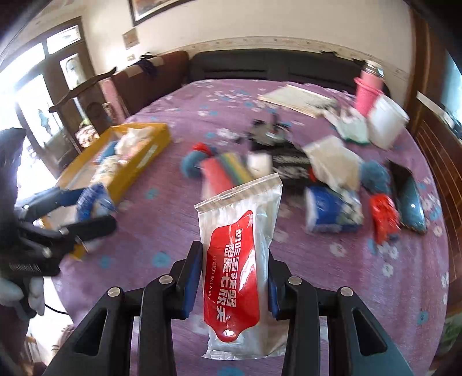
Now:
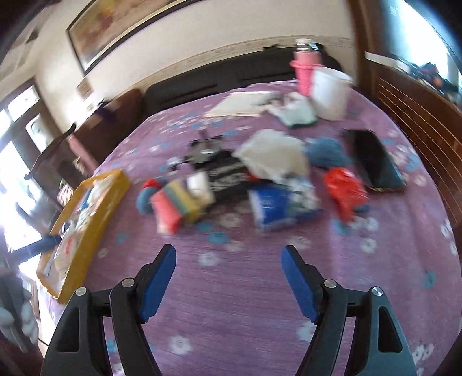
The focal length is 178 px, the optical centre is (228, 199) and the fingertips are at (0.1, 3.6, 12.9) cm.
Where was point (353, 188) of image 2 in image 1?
[392, 218]
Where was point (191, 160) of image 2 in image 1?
[254, 138]
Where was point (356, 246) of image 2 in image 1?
[379, 268]
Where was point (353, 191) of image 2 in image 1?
[391, 220]
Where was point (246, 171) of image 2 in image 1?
[308, 168]
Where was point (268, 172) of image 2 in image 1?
[328, 177]
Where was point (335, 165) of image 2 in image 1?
[378, 190]
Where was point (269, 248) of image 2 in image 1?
[311, 247]
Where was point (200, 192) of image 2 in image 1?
[261, 174]
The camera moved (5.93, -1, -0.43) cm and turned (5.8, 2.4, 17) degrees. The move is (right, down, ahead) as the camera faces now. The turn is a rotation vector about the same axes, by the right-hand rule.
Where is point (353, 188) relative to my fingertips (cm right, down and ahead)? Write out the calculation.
Same point in image 1: (392, 218)
Lens distortion: too large to triangulate
Depth ≈ 16.3 cm
Right of the camera ≈ 14.1 cm
Down from the camera ≈ -1.2 cm
From the fingertips = (right, down, depth) − fingertips = (14.1, -1.2, 16.3) − (0.1, 3.6, 12.9) = (14.0, -4.8, 3.4) cm
Between the fingers? no
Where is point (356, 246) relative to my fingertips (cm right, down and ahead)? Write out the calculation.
Same point in image 1: (379, 268)
Lens distortion: too large to triangulate
Depth ≈ 15.5 cm
Right of the camera ≈ 14.4 cm
Down from the camera ≈ 5.3 cm
From the fingertips = (right, down, depth) − fingertips = (14.4, 5.3, 15.5) − (0.1, 3.6, 12.9) = (14.3, 1.7, 2.6) cm
Between the fingers? no
